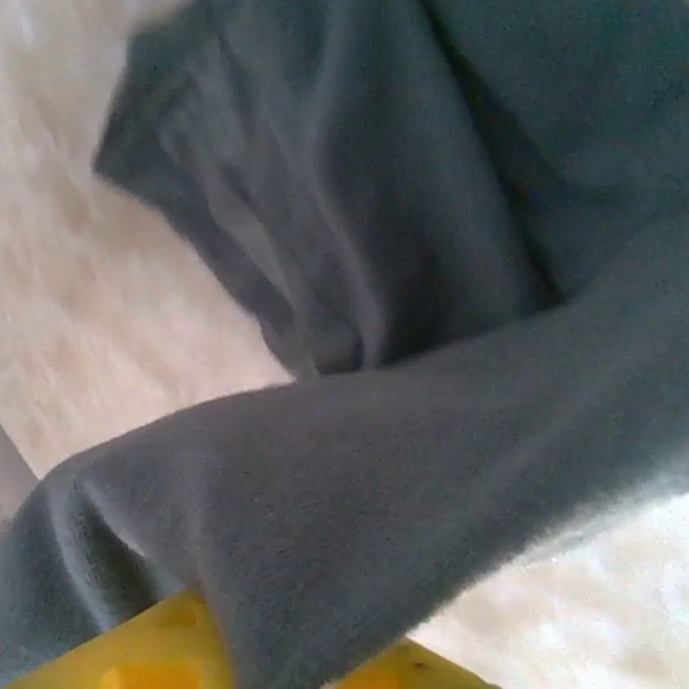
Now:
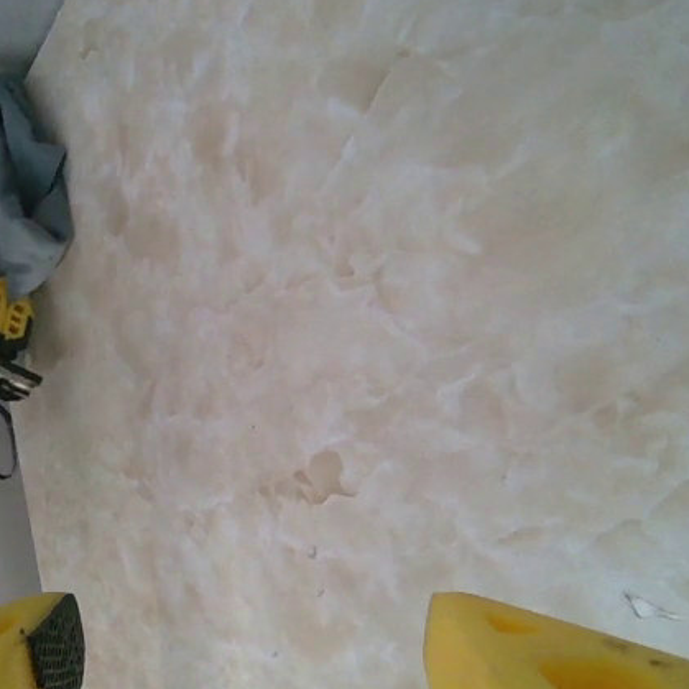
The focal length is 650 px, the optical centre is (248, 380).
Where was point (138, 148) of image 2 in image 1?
[73, 121]
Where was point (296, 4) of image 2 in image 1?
out of view
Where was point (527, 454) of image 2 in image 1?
out of view
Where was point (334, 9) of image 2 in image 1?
out of view
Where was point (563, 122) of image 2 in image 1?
out of view
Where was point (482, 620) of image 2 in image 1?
on the gripper
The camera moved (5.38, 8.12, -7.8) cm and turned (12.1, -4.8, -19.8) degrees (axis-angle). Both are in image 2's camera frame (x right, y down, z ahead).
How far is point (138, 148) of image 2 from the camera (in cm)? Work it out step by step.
Match in image 1: (73, 121)
Lens distortion: small
Without the rotation = (73, 121) rotated by (-12.1, 4.8, 19.8) degrees = (206, 239)
Disparity in y = 239 - 148 = 91 px
Pixels from centre = 239 - 380 = -141 px
Depth = (focal length * move down - pixels from centre * move ahead) / disparity = (650 * 8.12 - (-141) * (-7.8)) / 91 = (5278 - 1099.8) / 91 = 4178.2 / 91 = 45.9 cm
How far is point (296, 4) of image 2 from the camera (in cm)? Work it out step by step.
Match in image 1: out of view, so can't triangulate
Estimated depth: about 32.5 cm
